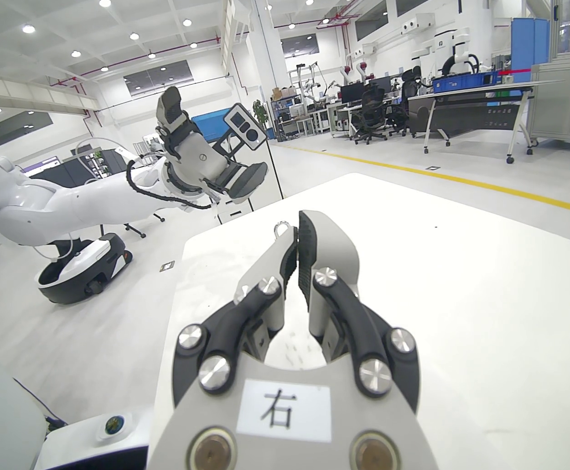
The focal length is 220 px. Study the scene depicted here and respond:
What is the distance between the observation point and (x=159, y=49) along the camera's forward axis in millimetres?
5281

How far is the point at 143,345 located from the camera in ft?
4.516

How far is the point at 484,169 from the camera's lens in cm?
195.6

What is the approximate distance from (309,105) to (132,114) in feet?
15.874

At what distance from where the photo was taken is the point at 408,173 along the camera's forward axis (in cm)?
239.0

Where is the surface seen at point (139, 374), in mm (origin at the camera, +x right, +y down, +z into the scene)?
(-817, 787, 1210)

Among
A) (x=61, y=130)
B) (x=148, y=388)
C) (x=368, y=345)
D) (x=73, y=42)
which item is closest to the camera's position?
(x=368, y=345)

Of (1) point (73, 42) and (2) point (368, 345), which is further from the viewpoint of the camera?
(1) point (73, 42)

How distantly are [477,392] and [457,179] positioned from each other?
2.369m

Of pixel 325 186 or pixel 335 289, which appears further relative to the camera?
pixel 325 186

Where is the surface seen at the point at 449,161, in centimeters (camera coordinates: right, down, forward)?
(184.3, -81.7, 232.9)

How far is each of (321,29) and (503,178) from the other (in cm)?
642.7

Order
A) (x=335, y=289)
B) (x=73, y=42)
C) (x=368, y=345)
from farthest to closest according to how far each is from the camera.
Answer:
(x=73, y=42)
(x=335, y=289)
(x=368, y=345)

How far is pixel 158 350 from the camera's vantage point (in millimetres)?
1310

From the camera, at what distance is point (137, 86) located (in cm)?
547.9

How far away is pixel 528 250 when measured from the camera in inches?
11.01

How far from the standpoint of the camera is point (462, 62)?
2.771 meters

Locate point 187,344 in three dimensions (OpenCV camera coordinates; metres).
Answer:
(-0.031, 0.035, 0.071)

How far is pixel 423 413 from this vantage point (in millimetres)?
183

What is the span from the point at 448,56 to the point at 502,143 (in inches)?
69.57

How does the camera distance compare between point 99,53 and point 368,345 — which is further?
point 99,53

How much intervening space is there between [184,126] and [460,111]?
3.334 m

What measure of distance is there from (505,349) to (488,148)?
125.15 inches
